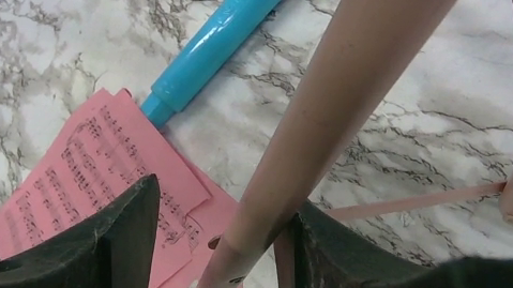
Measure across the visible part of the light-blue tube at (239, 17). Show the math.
Real size ~ 3.3 cm
Edges: (223, 2), (252, 30)
Size in pixels = sqrt((252 - 223)**2 + (30 - 2)**2) = 40 px
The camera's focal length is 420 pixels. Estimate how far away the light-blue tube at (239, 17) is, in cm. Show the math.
Depth = focal length * real size / size in pixels = 420 * 3.3 / 40 = 34.6 cm
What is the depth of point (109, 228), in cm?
9.6
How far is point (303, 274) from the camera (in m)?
0.082
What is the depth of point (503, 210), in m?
0.226
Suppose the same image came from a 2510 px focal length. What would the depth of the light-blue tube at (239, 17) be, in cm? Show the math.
Depth = focal length * real size / size in pixels = 2510 * 3.3 / 40 = 207.1 cm
